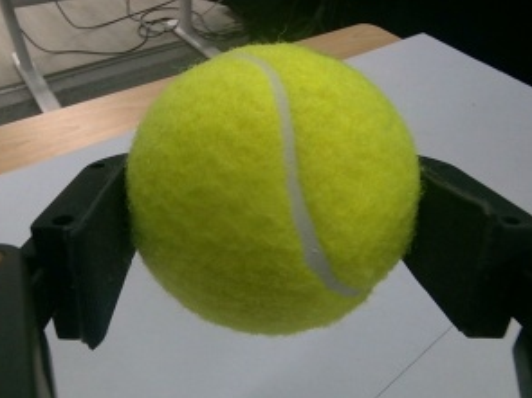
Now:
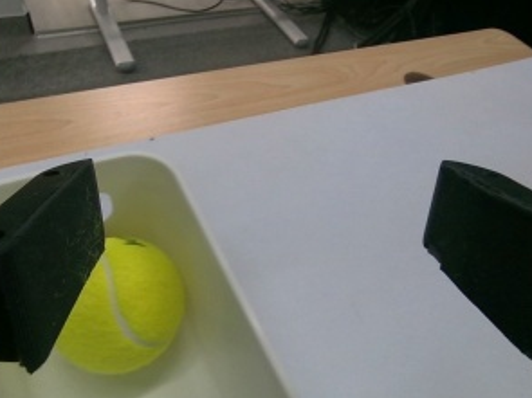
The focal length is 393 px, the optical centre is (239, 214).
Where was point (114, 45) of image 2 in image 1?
[41, 98]
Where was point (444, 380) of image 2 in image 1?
[279, 360]
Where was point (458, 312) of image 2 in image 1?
hidden
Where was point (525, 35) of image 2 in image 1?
[422, 26]
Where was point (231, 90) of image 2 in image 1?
[93, 119]
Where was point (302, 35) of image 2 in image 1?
hidden
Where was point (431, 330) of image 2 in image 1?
hidden
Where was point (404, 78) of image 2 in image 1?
hidden
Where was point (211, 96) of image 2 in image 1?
[71, 127]
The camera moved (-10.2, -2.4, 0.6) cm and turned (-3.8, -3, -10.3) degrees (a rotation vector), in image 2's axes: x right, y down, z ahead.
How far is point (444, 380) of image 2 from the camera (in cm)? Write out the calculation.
Match in image 1: (279, 360)
Lens distortion: small
Corrected for the turn = (279, 360) rotated by (3.8, 3, 10.3) degrees = (275, 338)
Parallax in x = 275 - 444 = -169 px
Pixels from centre = 275 - 239 = 36 px
Depth = (focal length × move right - pixels from centre × move ahead) / parallax = (393 × (-10.2) - 36 × 0.6) / (-169) = (-4008.6 - 21.6) / (-169) = -4030.2 / (-169) = 23.8 cm
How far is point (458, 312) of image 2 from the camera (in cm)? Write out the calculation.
Match in image 1: hidden, so can't triangulate
Depth ≈ 26.4 cm
